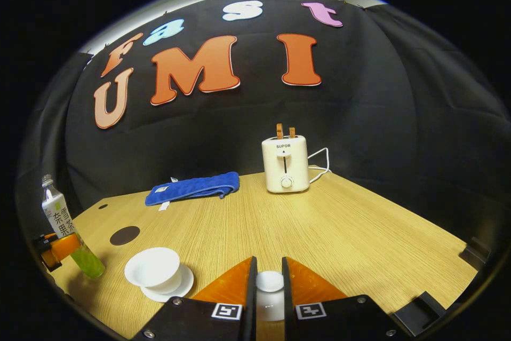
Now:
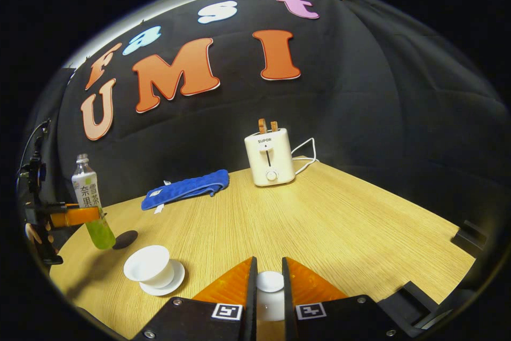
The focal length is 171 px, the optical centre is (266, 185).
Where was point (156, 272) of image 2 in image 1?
[163, 279]
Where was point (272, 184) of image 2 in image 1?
[286, 191]
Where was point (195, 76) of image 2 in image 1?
[215, 73]
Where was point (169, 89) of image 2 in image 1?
[188, 84]
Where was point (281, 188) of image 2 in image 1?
[295, 196]
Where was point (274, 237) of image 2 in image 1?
[291, 247]
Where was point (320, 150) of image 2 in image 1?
[334, 160]
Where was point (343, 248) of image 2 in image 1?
[361, 261]
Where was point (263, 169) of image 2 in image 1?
[278, 176]
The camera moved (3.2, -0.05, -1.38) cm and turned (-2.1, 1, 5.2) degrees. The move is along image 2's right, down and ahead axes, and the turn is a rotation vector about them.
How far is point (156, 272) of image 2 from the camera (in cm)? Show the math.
Same point in image 1: (163, 279)
Lens distortion: too large to triangulate
Estimated depth ≈ 15.4 cm
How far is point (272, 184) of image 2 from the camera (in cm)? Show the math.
Same point in image 1: (286, 191)
Lens distortion: small
Without the rotation = (286, 191) rotated by (2.1, -1, -5.2) degrees = (283, 183)
Shift in x = 283 - 272 = 11 px
Pixels from centre = 283 - 266 = 17 px
Depth = (focal length * move right - pixels from centre * move ahead) / shift = (171 * 3.2 - 17 * (-1.38)) / 11 = (547.2 - (-23.46)) / 11 = 570.66 / 11 = 51.9 cm
